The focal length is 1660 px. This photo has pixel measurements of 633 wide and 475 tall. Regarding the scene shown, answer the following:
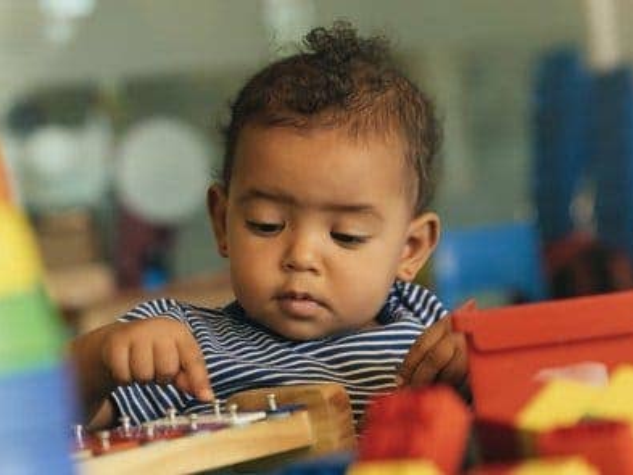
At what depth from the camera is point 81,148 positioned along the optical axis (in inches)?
229

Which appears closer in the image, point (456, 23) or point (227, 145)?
point (227, 145)

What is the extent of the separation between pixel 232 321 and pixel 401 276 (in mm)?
157

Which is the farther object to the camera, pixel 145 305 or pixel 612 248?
pixel 612 248

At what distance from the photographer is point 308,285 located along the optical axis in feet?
3.51

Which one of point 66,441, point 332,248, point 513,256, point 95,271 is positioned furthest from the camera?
point 95,271

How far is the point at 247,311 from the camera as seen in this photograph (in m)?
1.13

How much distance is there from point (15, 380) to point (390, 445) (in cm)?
12

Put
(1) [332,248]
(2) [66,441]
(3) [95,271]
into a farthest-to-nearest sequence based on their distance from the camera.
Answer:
(3) [95,271], (1) [332,248], (2) [66,441]

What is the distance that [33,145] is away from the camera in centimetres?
572

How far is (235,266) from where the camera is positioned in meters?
1.09

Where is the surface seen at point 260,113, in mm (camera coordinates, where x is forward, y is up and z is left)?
(1139, 85, 39)

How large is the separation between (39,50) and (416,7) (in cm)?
132

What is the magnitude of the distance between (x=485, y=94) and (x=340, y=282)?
497cm

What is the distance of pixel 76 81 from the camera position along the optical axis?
225 inches

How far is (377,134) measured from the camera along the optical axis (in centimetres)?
113

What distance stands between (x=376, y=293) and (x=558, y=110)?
4.23 m

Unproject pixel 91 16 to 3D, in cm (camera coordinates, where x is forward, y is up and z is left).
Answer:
(571, 76, 77)

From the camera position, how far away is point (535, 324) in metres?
0.58

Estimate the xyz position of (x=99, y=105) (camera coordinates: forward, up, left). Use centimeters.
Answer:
(574, 46, 75)

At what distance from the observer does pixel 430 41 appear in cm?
584

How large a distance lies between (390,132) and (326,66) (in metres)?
0.07

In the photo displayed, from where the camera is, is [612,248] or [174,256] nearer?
[612,248]
